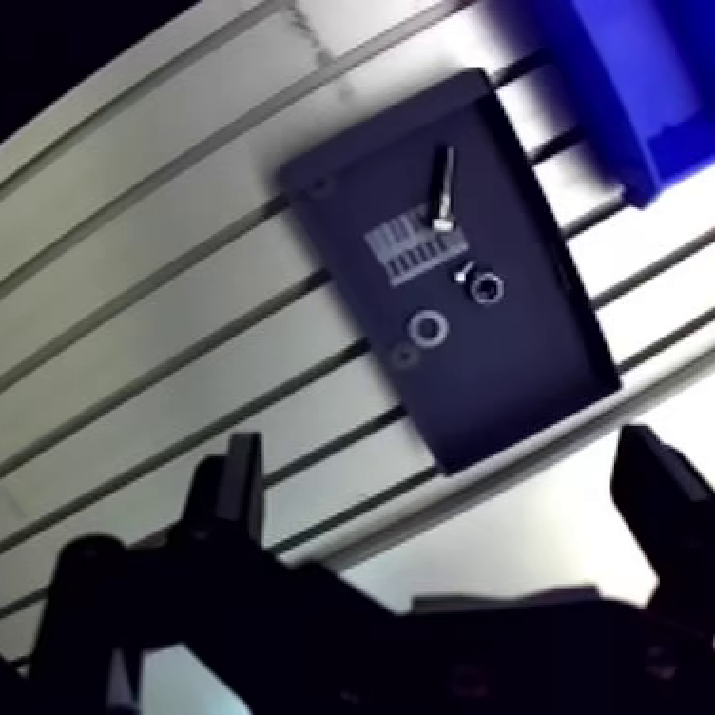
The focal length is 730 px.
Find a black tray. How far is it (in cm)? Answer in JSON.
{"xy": [520, 366], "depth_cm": 44.0}
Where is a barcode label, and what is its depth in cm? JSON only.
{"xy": [413, 250], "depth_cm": 41.4}
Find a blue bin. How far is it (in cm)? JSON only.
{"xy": [670, 71], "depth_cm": 37.4}
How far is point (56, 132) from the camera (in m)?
0.40
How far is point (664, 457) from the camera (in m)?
0.14
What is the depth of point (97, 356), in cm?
44.8
